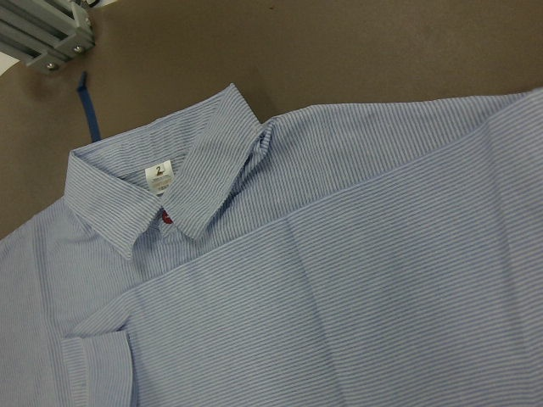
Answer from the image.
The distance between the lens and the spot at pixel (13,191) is 37.7cm.
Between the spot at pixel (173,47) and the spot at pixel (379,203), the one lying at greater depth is the spot at pixel (173,47).
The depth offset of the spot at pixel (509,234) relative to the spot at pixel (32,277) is -12.8cm.
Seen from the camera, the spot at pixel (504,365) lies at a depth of 22.8cm.
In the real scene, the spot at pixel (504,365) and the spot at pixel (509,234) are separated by 7.7cm, point to point.
